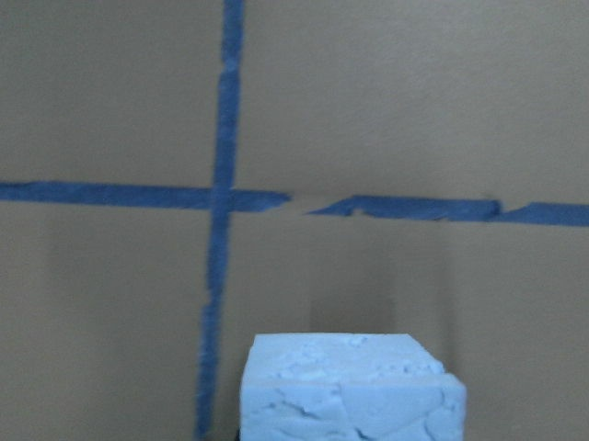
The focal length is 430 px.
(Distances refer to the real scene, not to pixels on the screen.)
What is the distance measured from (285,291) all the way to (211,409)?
2.42 inches

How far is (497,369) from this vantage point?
0.188 m

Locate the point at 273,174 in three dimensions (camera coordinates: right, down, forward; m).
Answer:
(-0.010, -0.020, 0.192)

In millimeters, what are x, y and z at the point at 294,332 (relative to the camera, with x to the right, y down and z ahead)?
(-1, 50, 189)

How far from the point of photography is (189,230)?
7.54 inches

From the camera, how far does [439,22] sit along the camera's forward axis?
195 mm

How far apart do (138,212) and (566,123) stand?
0.198 m

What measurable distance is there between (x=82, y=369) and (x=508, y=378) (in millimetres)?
189

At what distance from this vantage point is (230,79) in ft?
0.638

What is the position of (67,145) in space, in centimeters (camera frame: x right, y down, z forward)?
(-10.4, -3.4, 19.3)

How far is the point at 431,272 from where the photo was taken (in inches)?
7.48

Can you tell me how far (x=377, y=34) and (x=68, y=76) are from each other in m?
0.143

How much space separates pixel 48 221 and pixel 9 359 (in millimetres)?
64

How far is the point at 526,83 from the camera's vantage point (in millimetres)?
194

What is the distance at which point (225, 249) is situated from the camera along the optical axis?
19.1 cm

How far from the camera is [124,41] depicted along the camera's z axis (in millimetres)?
195

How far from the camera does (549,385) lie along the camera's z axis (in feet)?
0.615

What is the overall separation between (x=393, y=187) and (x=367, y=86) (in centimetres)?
4.8
